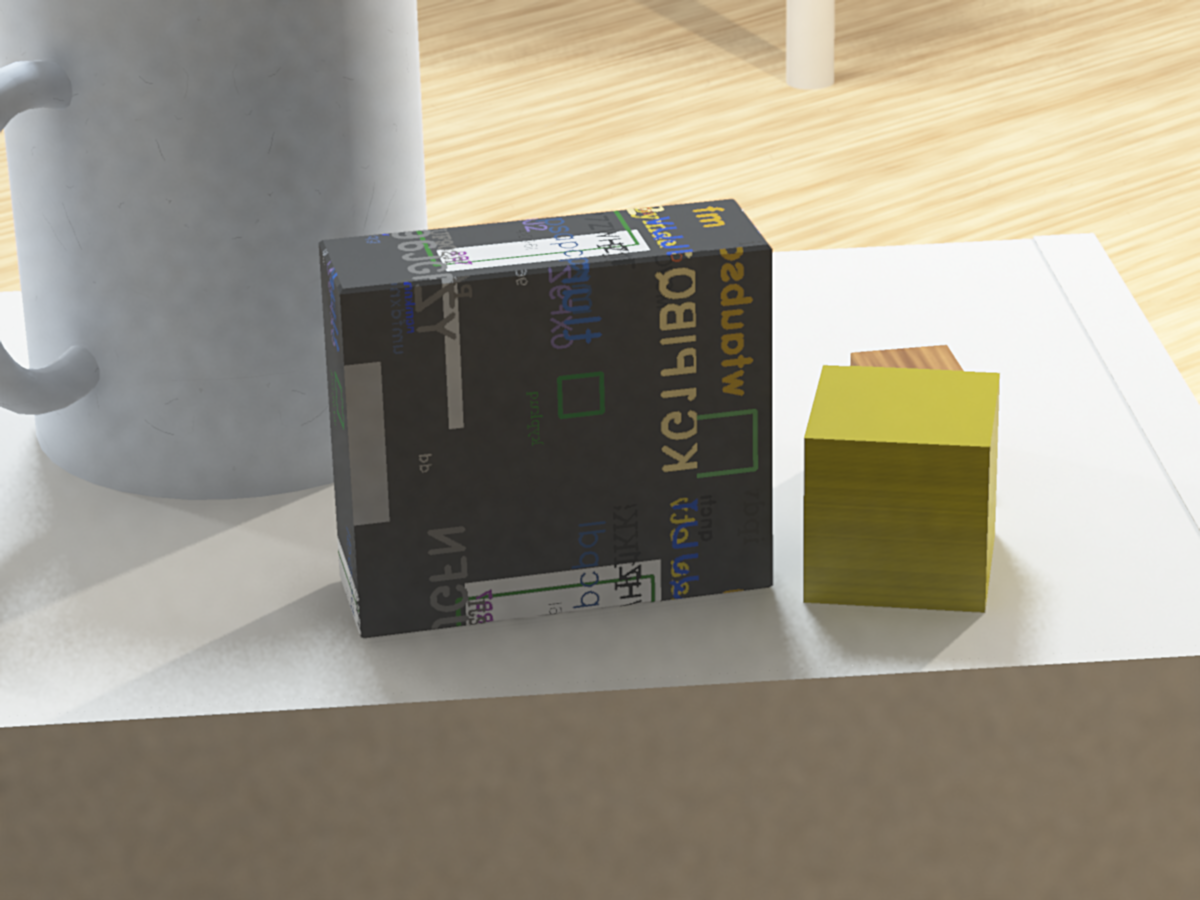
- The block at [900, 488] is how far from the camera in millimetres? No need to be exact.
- Close to 640mm.
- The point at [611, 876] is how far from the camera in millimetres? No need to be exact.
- It's roughly 641mm from the lens.
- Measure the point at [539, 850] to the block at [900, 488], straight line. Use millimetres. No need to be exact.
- Roughly 101mm.
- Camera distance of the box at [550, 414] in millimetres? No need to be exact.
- That's 632mm.
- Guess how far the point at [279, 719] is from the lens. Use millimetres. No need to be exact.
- It's roughly 620mm from the lens.
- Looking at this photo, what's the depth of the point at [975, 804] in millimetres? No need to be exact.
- Maybe 641mm.
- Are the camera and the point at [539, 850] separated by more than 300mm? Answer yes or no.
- yes
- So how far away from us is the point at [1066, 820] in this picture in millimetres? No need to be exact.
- I'd estimate 644mm.
